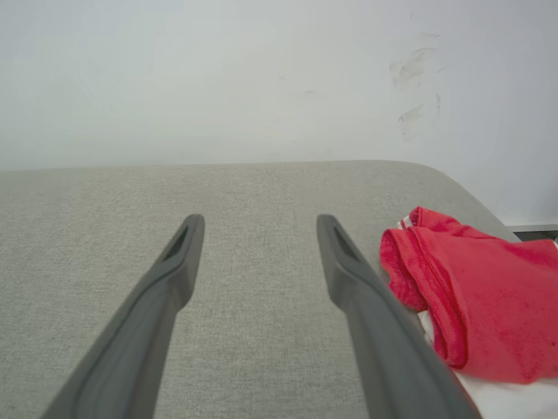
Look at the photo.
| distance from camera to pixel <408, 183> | 401 mm |
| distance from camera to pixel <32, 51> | 464 mm |
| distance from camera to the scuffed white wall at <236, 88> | 530 mm |
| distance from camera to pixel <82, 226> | 296 mm |
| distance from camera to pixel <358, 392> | 185 mm |
